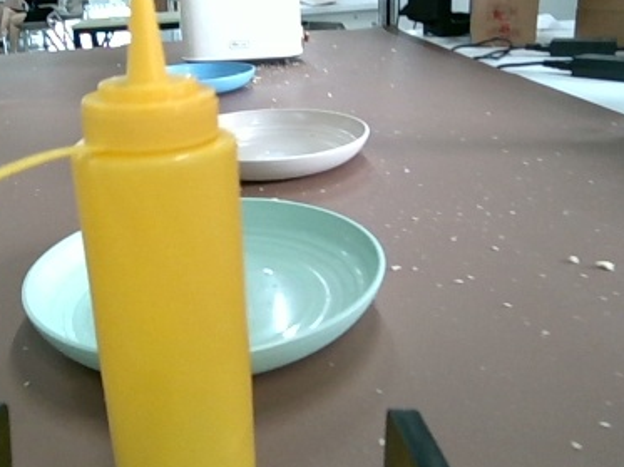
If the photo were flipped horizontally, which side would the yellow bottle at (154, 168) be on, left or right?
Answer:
right
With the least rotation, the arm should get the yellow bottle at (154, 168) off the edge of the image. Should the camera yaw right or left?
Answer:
right
